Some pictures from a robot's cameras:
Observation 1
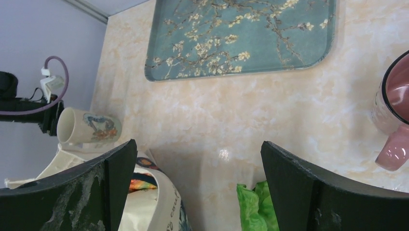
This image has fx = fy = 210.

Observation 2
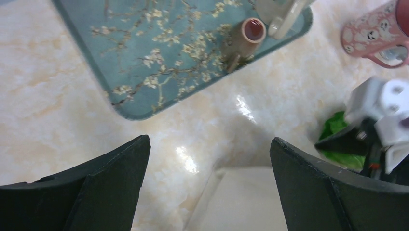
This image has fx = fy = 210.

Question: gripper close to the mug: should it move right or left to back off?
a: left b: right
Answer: a

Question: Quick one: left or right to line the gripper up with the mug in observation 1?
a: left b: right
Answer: b

